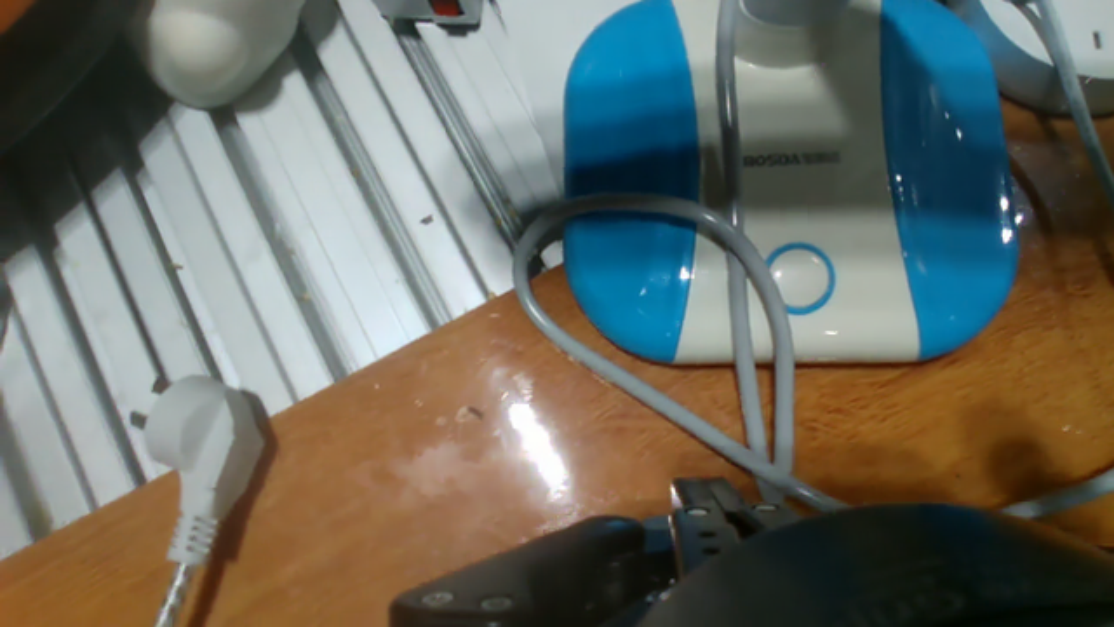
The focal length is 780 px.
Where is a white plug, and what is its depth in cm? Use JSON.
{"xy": [202, 434], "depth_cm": 29.3}
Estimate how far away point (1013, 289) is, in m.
0.318
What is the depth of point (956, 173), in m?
0.294
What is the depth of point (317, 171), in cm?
34.7
